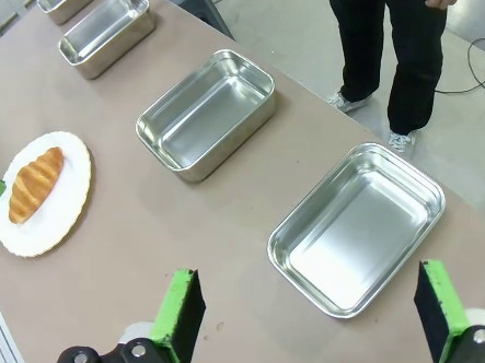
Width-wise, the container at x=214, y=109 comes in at 19.0 cm.
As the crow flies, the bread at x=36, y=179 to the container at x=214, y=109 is 31.2 cm.
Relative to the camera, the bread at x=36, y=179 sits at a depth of 54.3 cm.
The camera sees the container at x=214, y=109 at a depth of 58.2 cm.
